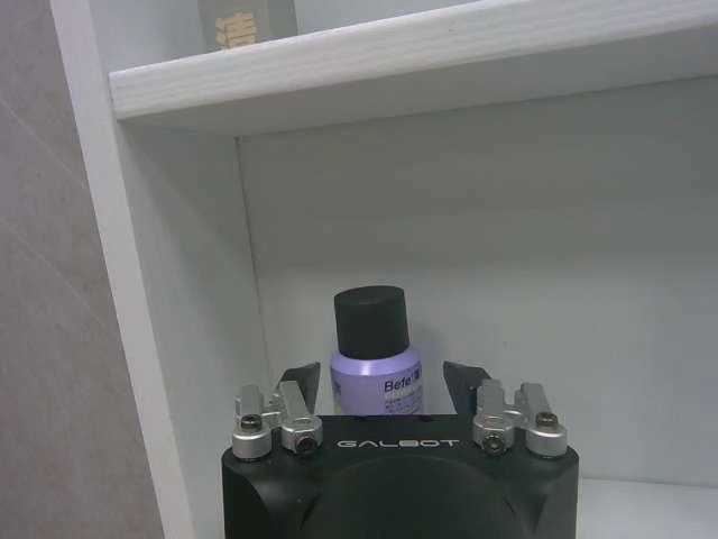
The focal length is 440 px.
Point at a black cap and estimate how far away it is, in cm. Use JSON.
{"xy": [373, 330], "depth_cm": 19.0}
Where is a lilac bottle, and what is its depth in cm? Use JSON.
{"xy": [375, 365], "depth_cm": 19.1}
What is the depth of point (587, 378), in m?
0.231
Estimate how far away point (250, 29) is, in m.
0.183
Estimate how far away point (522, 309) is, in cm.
23.3
